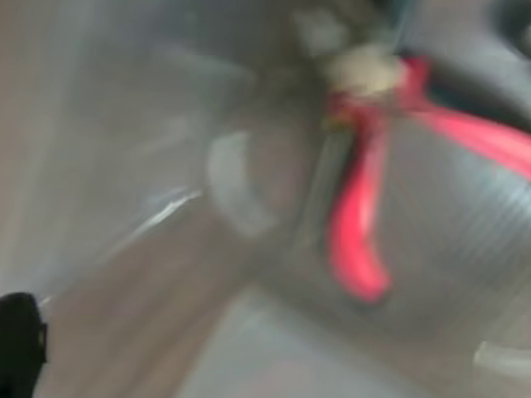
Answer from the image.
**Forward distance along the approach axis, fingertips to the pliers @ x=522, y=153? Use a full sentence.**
The approach depth from the fingertips to the pliers @ x=522, y=153 is about 66mm.

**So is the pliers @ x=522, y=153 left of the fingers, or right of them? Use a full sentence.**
To bring the tool in line with the pliers @ x=522, y=153, nudge it right.

